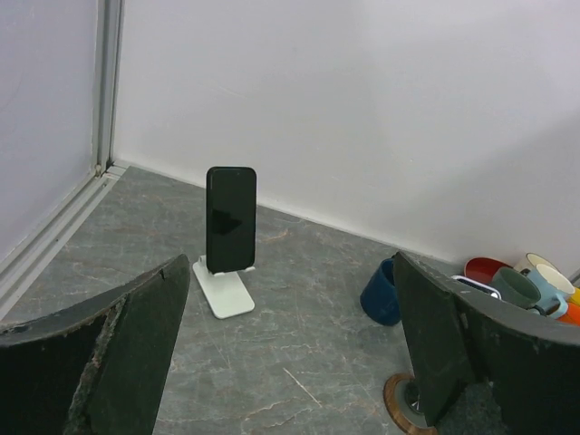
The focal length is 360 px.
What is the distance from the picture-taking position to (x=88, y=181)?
680mm

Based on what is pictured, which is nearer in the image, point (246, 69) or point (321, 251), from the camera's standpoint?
point (246, 69)

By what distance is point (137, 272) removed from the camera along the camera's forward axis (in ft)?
1.725

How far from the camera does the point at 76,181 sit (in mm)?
666

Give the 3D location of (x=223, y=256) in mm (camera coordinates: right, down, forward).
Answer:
(-102, 53, 504)

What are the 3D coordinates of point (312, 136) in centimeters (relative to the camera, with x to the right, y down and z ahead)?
(3.4, -16.6, 71.9)

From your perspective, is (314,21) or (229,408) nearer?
(229,408)

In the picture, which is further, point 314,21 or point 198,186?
point 198,186

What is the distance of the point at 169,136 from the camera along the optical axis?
0.719m

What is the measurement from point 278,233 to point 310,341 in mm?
246

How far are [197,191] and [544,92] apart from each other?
2.310 ft

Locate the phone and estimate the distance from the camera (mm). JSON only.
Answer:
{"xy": [230, 217], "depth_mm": 503}

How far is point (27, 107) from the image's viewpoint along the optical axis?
0.462m

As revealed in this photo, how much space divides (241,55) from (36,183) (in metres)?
0.395

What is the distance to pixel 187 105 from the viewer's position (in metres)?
0.684

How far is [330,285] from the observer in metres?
0.650

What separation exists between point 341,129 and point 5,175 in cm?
54.8

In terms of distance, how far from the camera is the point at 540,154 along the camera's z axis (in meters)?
0.742
